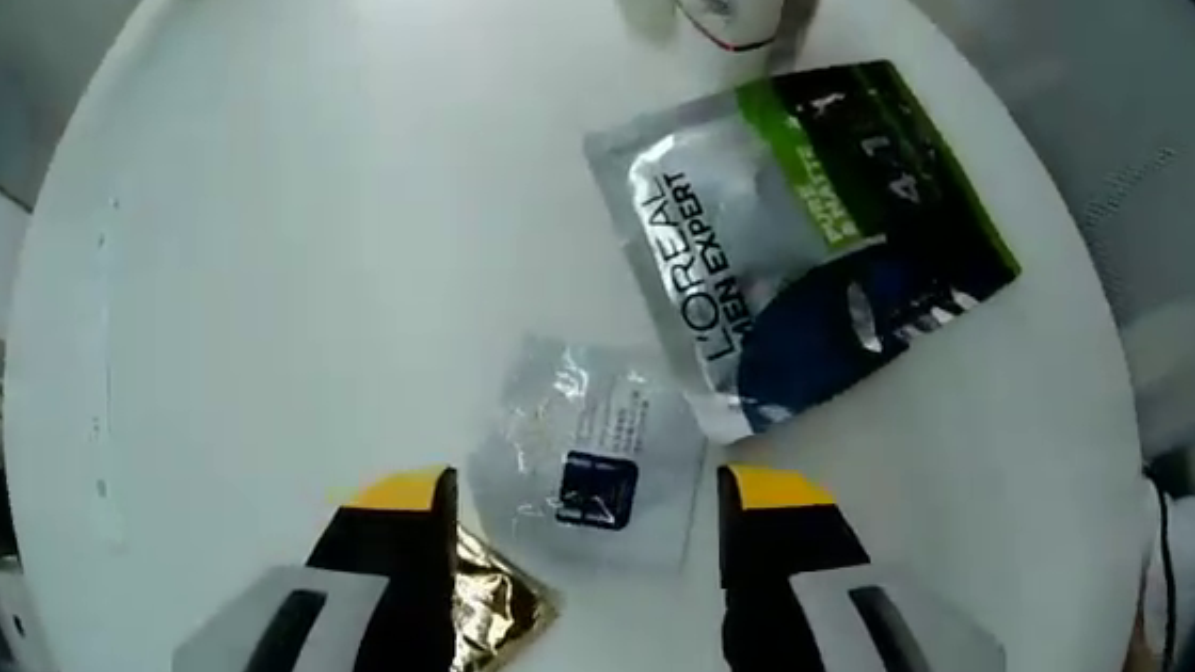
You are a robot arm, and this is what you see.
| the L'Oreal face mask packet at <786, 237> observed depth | 0.14 m |
